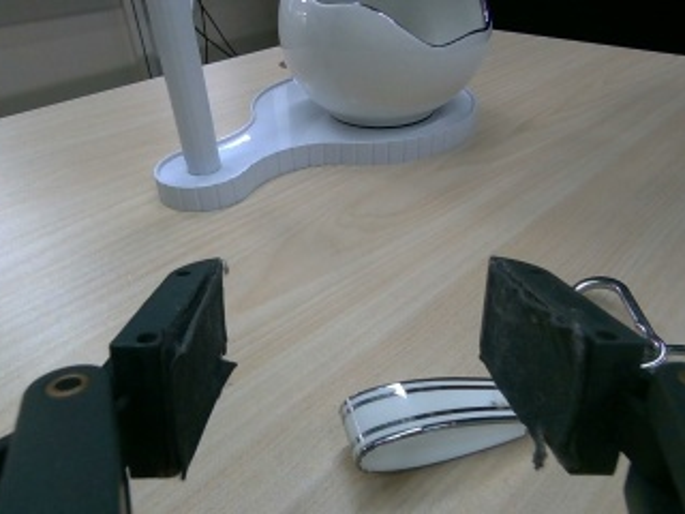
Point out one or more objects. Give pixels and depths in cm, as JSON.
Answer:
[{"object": "white strap", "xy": [427, 420], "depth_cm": 12.3}]

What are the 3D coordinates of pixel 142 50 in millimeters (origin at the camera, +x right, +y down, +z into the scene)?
(-673, -694, 1509)

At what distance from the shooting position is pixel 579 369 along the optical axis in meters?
0.070

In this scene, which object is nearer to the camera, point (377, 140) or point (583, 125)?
point (377, 140)

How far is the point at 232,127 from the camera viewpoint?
350 mm

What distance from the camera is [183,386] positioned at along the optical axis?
73 millimetres

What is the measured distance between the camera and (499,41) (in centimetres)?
54.5

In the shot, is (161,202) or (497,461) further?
(161,202)

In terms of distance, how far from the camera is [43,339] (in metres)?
0.176

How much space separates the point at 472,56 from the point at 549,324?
24.1cm

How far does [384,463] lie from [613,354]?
7.6 centimetres

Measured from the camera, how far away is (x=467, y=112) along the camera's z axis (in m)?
0.329

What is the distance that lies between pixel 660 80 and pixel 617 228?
276 mm

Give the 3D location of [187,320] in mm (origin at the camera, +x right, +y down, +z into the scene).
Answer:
(-26, 11, 76)

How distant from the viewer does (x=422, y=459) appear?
130 millimetres

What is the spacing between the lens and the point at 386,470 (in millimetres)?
128

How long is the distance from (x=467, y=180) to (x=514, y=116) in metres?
0.119

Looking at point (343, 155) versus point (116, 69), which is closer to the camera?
point (343, 155)
